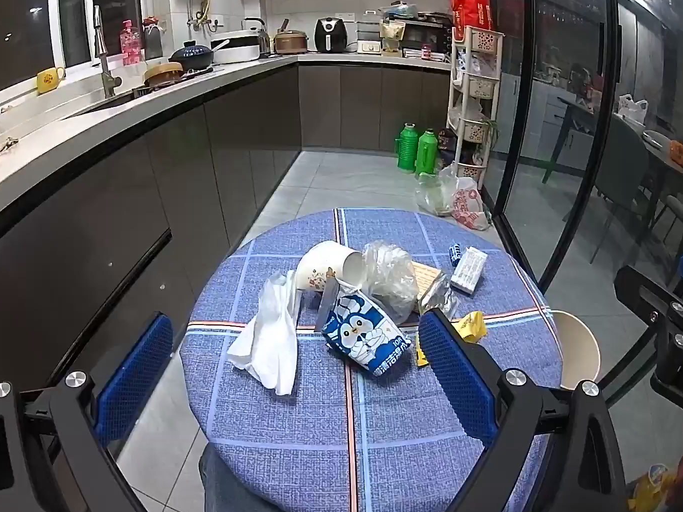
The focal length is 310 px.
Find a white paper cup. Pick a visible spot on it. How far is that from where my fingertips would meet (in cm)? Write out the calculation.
Where the fingertips would meet: at (299, 309), depth ≈ 13.1 cm
White paper cup: at (329, 254), depth ≈ 39.7 cm
Ahead = object depth - fingertip depth = 39.7 - 13.1 = 26.6 cm
Right of the fingertips ≈ 4.0 cm
Down from the fingertips ≈ -0.3 cm
Distance = √(ahead² + right² + down²) = √(26.6² + 4.0² + (-0.3)²) = 26.9 cm
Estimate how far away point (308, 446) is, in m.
0.262
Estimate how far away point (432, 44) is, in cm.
196.4
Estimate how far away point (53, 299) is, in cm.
48.8
